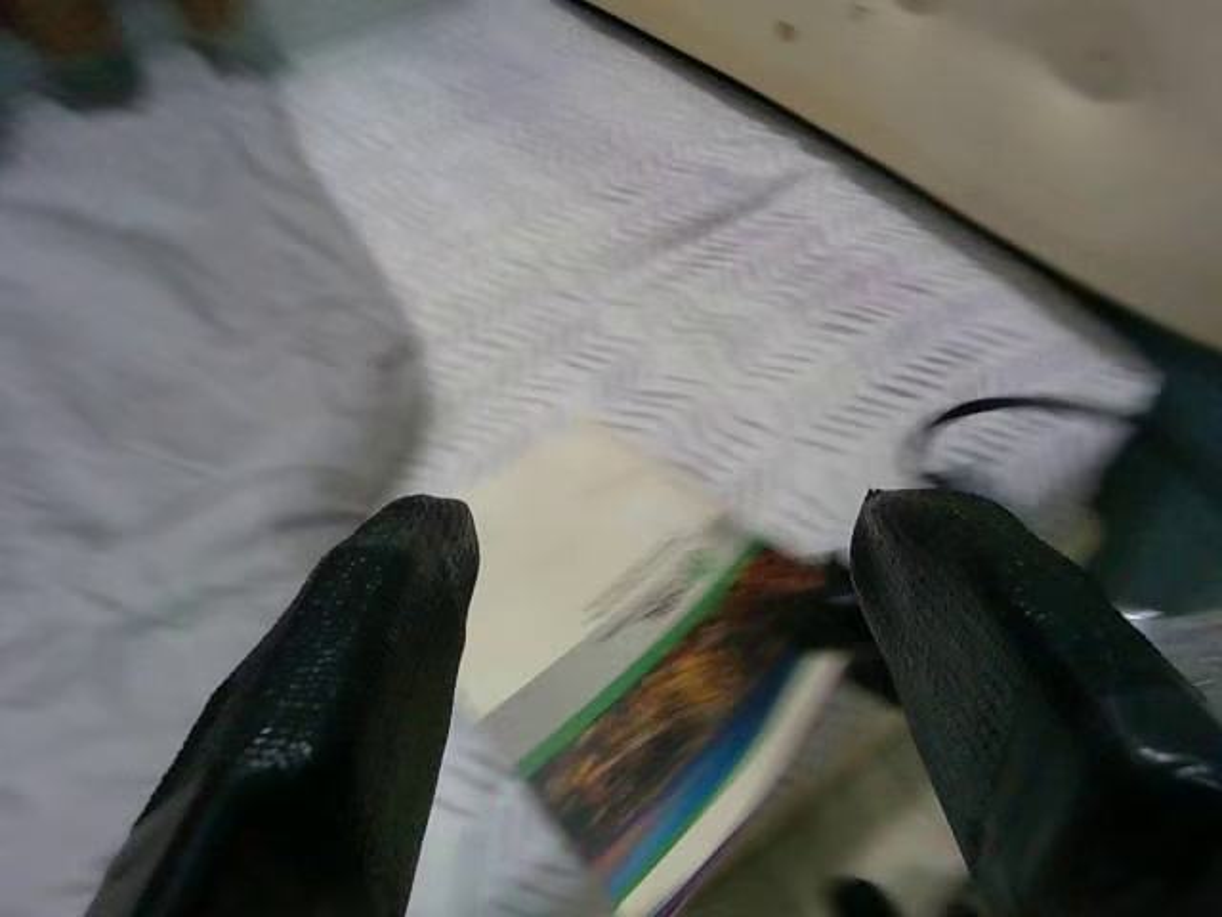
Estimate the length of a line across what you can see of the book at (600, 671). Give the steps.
Actual size ~ 21.2 cm
Edge pixels: (529, 783), (710, 500)
Apparent size = sqrt((710 - 529)**2 + (783 - 500)**2) = 336 px
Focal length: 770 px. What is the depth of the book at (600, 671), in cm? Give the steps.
Distance from the camera = focal length * actual size / apparent size = 770 * 21.2 / 336 = 48.6 cm
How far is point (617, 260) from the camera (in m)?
0.68
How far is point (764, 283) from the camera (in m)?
0.65
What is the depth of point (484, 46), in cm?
92.0
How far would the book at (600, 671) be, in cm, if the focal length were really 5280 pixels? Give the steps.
Distance from the camera = focal length * actual size / apparent size = 5280 * 21.2 / 336 = 333.1 cm
